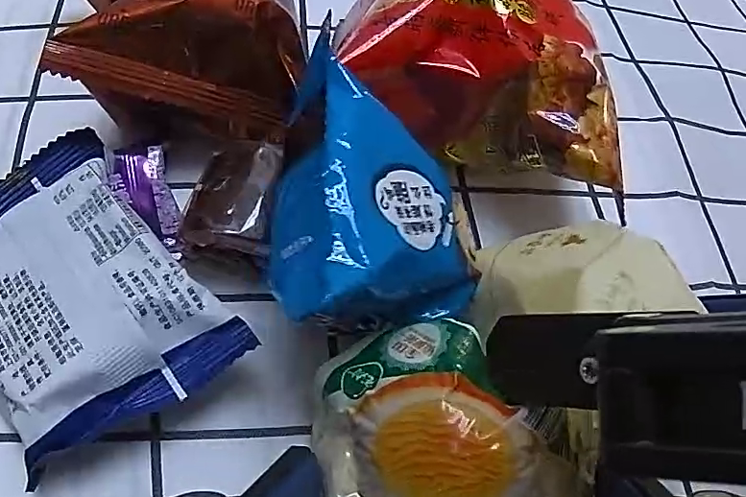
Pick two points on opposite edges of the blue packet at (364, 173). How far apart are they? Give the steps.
Real span ≈ 3.7 cm
Edge pixels: (274, 195), (432, 157)
Span in the image = √((432 − 274)² + (195 − 157)²) = 163 px
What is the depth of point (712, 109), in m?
0.298
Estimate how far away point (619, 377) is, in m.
0.102
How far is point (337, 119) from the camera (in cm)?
14.9
